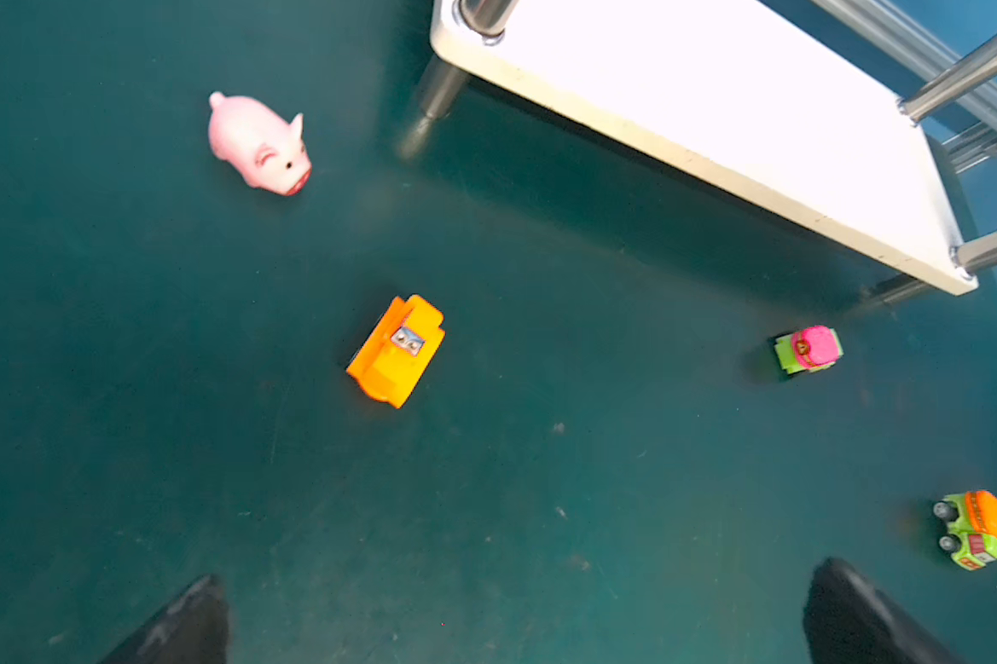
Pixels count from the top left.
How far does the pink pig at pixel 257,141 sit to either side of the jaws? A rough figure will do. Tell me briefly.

Probably 111 mm left.

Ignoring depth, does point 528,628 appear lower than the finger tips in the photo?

Yes.

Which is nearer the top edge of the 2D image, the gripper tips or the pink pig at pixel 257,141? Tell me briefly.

The pink pig at pixel 257,141 is nearer the top of the 2D image than the gripper tips.

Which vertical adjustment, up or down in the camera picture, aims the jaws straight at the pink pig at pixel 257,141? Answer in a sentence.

The answer is up.

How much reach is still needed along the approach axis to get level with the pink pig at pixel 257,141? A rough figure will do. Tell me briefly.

Around 189 mm forward.

